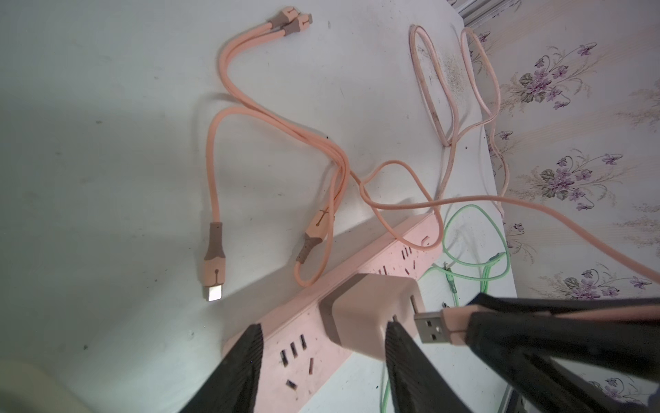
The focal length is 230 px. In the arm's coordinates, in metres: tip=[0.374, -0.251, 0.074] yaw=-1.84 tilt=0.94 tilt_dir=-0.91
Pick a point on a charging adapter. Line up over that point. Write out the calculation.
Charging adapter: at (397, 303)
Going straight down, the gripper lands at: (276, 316)
Error right in the picture ≈ 0.039 m
Error up in the picture ≈ 0.009 m
Picture right, in the arm's axes = (cos(yaw), sin(yaw)) = (cos(-1.84), sin(-1.84)) = (-0.266, -0.964)
Picture up, in the arm's axes = (-sin(yaw), cos(yaw)) = (0.964, -0.266)
Move = error right * picture right + error up * picture up = 0.039 * (-0.266, -0.964) + 0.009 * (0.964, -0.266) = (-0.002, -0.040) m
Goal = tip + move = (0.374, -0.251) + (-0.002, -0.040) = (0.372, -0.291) m
Distance to move = sqrt((-0.002)^2 + (-0.040)^2) = 0.040 m
Lined up before moving (within 0.02 m)? 0.040 >= 0.02, so no
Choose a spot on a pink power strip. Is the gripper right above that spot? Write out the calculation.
Pink power strip: at (301, 360)
Going straight down, the gripper lands at: (276, 316)
Error right in the picture ≈ 0.014 m
Error up in the picture ≈ -0.022 m
Picture right, in the arm's axes = (cos(yaw), sin(yaw)) = (cos(-1.84), sin(-1.84)) = (-0.266, -0.964)
Picture up, in the arm's axes = (-sin(yaw), cos(yaw)) = (0.964, -0.266)
Move = error right * picture right + error up * picture up = 0.014 * (-0.266, -0.964) + (-0.022) * (0.964, -0.266) = (-0.025, -0.008) m
Goal = tip + move = (0.374, -0.251) + (-0.025, -0.008) = (0.349, -0.259) m
Distance to move = sqrt((-0.025)^2 + (-0.008)^2) = 0.026 m
Lined up (within 0.02 m)? 0.026 >= 0.02, so no
